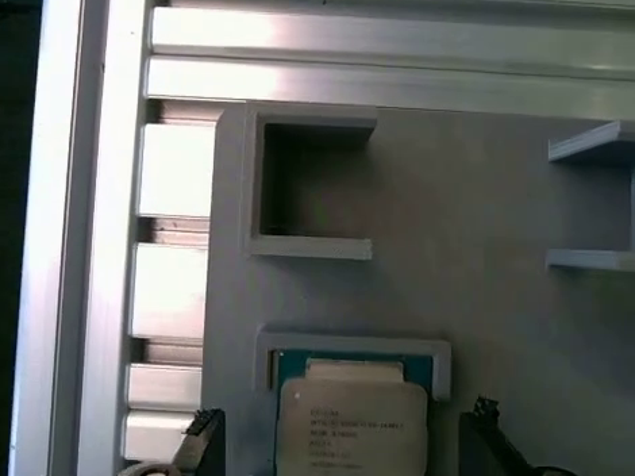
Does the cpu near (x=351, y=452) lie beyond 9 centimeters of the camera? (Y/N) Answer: Y.
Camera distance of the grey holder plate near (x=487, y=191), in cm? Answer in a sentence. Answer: Measured from the camera, the grey holder plate near (x=487, y=191) is 17.2 centimeters away.
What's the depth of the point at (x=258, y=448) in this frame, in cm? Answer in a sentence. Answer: Relative to the camera, the point at (x=258, y=448) sits at a depth of 17.0 centimeters.
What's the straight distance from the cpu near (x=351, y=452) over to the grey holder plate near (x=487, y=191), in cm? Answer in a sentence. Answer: From the cpu near (x=351, y=452) to the grey holder plate near (x=487, y=191) it is 9.0 centimeters.
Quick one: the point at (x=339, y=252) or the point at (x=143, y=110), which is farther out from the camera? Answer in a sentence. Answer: Of the pair the point at (x=143, y=110) and the point at (x=339, y=252), the one farther out is the point at (x=143, y=110).
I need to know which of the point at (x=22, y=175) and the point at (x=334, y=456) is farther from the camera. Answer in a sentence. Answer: In terms of distance to the camera, between the point at (x=22, y=175) and the point at (x=334, y=456) the larger belongs to the point at (x=22, y=175).
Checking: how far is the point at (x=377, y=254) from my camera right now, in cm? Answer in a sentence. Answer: Seen from the camera, the point at (x=377, y=254) lies at a depth of 17.2 centimeters.
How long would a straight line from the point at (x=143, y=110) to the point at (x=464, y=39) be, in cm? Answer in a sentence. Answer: A string stretched from the point at (x=143, y=110) to the point at (x=464, y=39) would measure 11.1 centimeters.
